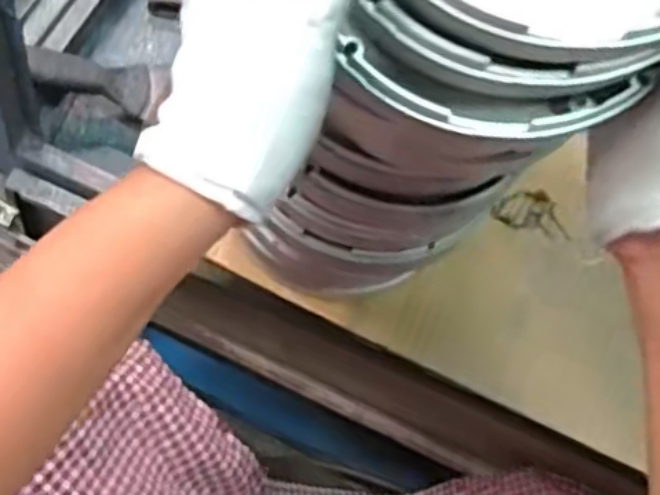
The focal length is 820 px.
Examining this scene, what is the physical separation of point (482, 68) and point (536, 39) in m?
0.02

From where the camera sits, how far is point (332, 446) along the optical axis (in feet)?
3.73

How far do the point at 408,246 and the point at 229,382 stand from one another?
80.8 centimetres

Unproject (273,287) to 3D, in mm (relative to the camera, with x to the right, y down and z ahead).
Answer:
(-36, 25, 515)

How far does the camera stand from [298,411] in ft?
3.76

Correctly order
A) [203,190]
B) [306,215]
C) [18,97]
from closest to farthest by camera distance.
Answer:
1. [203,190]
2. [306,215]
3. [18,97]

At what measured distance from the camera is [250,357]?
0.77m

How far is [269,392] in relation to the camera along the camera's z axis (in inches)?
45.73

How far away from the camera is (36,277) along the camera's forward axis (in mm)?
276

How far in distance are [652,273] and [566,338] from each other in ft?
0.78

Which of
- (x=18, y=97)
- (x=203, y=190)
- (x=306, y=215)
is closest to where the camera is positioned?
(x=203, y=190)

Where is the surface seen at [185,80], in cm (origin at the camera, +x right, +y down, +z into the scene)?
(-5.0, -5.8, 28.0)

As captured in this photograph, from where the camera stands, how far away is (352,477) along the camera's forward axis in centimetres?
112.5

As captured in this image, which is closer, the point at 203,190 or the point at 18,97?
the point at 203,190

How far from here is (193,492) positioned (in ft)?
1.62

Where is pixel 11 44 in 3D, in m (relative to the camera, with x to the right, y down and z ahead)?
(-0.224, -0.144, 0.547)

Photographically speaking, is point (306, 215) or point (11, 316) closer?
point (11, 316)

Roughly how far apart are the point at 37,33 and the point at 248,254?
33.7 centimetres

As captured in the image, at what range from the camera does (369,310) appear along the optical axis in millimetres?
525

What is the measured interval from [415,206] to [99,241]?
0.17 m

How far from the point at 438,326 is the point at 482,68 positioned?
0.28 meters

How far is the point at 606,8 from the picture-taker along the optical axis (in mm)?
266
